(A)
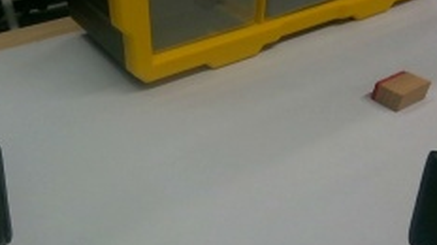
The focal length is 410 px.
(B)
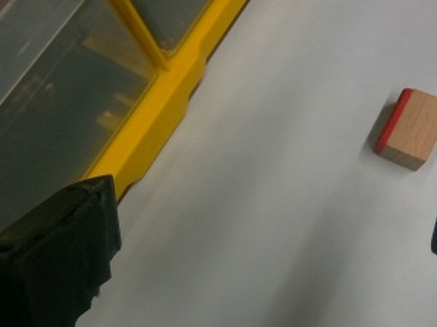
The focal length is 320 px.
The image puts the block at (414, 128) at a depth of 15.7 cm.
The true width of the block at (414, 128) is 2.4 cm.
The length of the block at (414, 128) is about 3.8 cm.
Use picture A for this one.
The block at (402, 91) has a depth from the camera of 30.3 cm.
